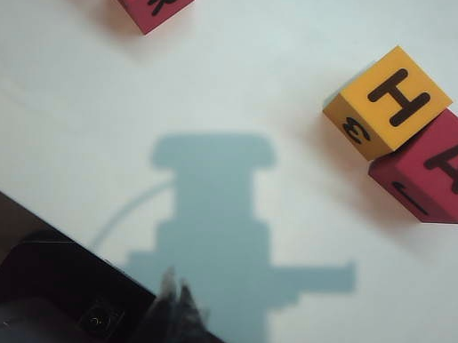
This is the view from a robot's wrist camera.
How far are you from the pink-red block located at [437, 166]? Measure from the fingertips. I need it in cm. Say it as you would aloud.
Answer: twenty-one centimetres
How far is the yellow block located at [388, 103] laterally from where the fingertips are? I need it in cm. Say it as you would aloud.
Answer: right by eleven centimetres
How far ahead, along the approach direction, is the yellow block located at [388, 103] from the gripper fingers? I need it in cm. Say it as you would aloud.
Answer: seventeen centimetres
